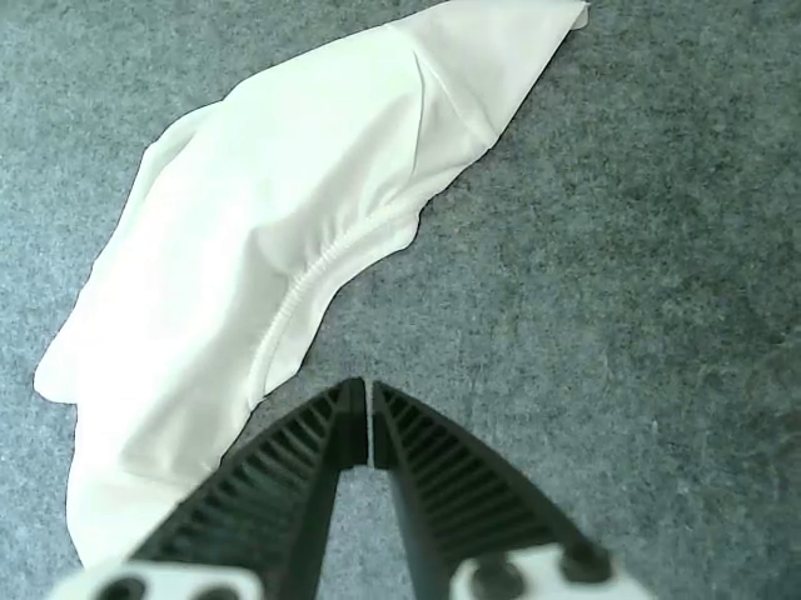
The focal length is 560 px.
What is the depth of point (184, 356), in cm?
27.3
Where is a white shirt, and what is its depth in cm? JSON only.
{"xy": [274, 251], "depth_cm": 27.7}
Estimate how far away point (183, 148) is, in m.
0.283
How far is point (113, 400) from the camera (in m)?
0.272
